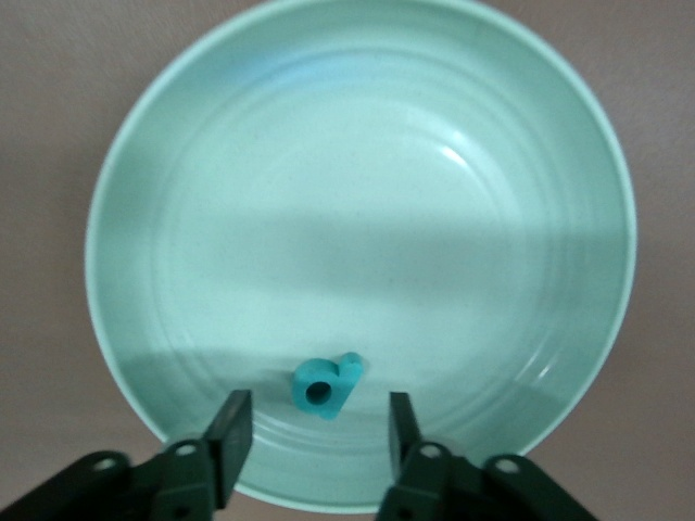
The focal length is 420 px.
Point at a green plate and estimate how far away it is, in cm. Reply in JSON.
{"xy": [387, 181], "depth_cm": 16.2}
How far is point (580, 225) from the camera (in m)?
0.16
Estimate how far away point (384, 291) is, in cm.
17.5
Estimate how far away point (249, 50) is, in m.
0.13
